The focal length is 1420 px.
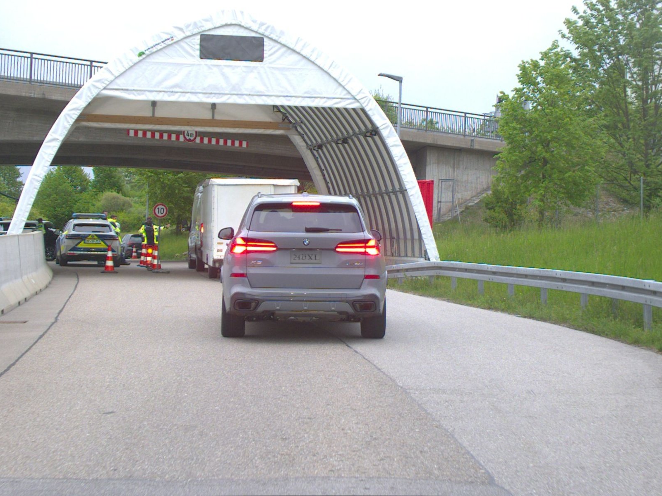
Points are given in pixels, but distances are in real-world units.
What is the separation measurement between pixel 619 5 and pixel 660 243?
26.6 meters

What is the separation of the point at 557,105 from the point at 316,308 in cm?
3179

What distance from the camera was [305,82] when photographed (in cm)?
3557

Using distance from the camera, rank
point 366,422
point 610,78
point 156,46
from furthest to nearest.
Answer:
point 610,78
point 156,46
point 366,422

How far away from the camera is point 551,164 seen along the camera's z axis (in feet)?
154

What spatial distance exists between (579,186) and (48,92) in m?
19.7

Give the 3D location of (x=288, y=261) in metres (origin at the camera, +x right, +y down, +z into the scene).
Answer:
(-0.48, 0.15, 15.99)

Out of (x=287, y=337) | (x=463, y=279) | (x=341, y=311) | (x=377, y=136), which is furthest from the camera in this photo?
(x=377, y=136)

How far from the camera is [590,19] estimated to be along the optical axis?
174 ft

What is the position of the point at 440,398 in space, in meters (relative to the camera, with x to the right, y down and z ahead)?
(0.92, 1.26, 11.94)

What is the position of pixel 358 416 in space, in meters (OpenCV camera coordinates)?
(0.21, 1.27, 10.77)

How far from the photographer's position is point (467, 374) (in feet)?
44.9

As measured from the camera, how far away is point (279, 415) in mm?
10755

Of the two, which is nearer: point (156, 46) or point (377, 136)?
point (156, 46)

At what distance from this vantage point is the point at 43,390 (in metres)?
12.1

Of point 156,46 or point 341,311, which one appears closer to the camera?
point 341,311

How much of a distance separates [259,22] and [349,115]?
18.6 ft

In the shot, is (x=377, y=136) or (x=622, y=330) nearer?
(x=622, y=330)

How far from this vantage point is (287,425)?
33.6ft

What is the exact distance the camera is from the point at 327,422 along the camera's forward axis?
1040 cm

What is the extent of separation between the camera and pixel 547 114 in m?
45.8

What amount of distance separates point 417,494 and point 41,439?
9.54 ft

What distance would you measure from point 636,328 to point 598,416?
7.04m
